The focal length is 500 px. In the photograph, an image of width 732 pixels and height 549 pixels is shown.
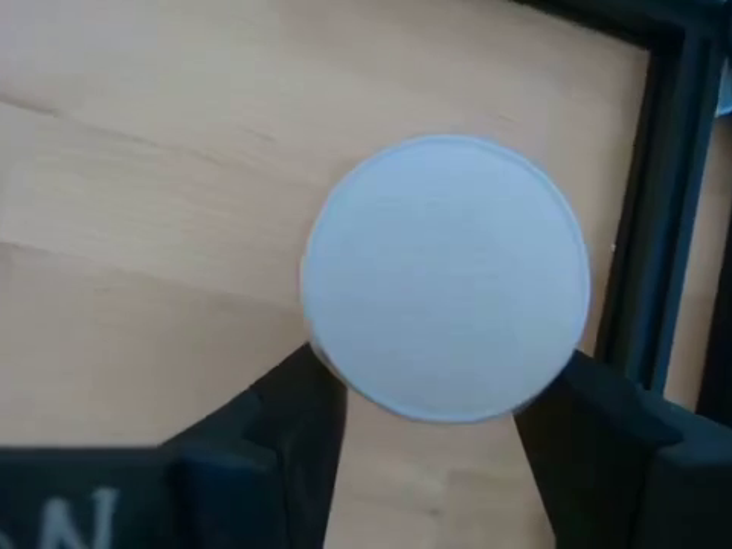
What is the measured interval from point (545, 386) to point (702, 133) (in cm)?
18.3

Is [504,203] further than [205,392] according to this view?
No

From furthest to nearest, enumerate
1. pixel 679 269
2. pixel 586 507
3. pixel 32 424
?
pixel 679 269 > pixel 32 424 > pixel 586 507

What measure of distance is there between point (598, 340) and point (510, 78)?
0.12 metres

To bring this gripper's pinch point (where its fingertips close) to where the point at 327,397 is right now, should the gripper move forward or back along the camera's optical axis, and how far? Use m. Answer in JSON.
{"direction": "back", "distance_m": 0.025}

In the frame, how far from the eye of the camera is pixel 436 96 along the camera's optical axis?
20.1 cm

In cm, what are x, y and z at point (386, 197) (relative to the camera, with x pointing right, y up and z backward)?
(0.3, 1.2, -7.6)

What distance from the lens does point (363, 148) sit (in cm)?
19.4

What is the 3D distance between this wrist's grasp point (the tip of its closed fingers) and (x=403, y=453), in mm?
95

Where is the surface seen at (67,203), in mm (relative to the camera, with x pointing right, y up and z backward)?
(-104, 25, -173)

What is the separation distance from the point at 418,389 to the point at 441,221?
1.00 inches

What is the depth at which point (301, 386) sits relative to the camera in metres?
0.08

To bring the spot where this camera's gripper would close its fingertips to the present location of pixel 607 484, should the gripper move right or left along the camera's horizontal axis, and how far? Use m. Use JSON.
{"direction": "right", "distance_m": 0.021}

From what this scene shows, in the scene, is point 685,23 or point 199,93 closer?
point 199,93

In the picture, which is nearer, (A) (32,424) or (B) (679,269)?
(A) (32,424)

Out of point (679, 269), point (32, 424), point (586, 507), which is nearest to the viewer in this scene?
point (586, 507)

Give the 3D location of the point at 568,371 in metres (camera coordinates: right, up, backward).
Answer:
(0.034, -0.016, -0.082)

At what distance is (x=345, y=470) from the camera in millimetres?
185

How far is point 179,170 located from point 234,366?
7.4 cm

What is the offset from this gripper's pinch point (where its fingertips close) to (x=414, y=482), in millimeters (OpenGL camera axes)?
(7, -61, -81)

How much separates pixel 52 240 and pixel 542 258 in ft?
0.54

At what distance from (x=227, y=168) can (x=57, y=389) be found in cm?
9.7

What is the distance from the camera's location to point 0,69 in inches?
6.72

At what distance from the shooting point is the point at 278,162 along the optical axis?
188mm

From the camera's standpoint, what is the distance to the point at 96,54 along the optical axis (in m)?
0.18

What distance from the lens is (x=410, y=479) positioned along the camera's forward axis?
0.19 meters

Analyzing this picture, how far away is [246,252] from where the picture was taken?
7.23 inches
